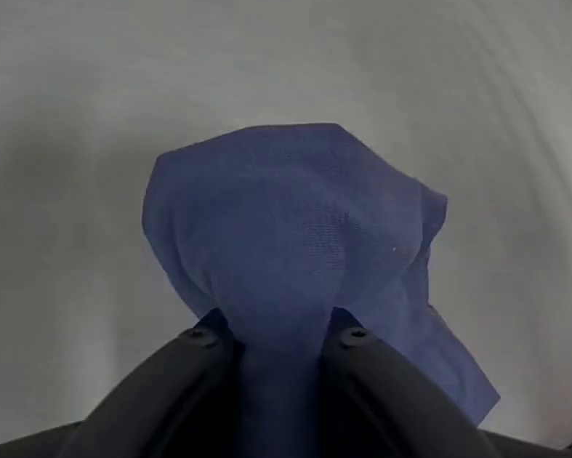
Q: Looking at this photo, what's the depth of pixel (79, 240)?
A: 0.205 m
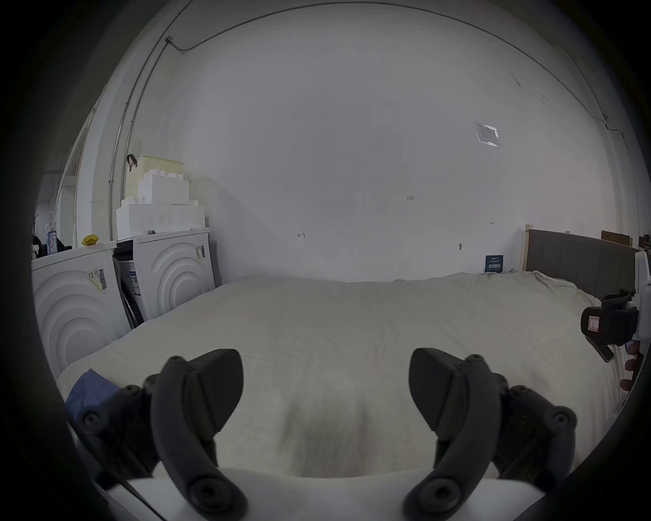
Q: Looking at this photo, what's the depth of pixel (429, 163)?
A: 0.945 m
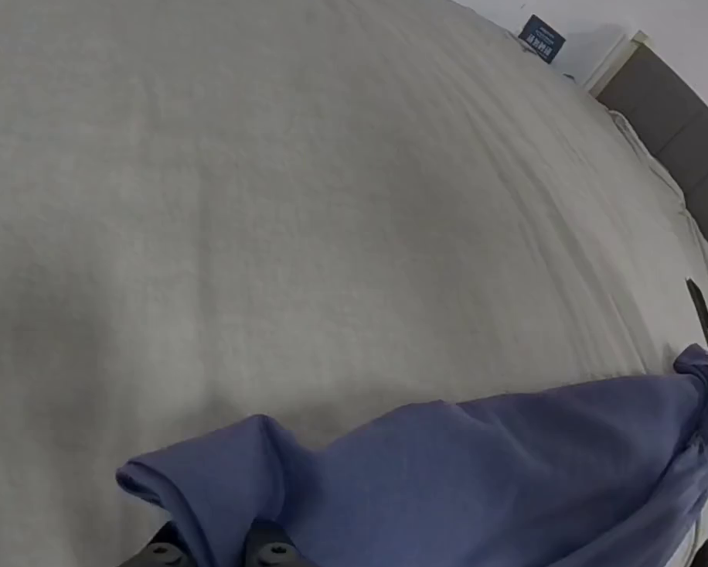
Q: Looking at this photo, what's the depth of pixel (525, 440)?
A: 0.202 m
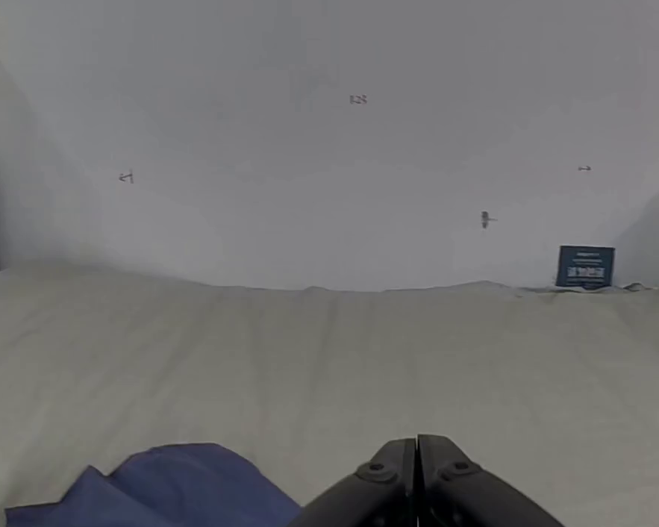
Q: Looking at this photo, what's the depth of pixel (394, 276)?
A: 1.094 m
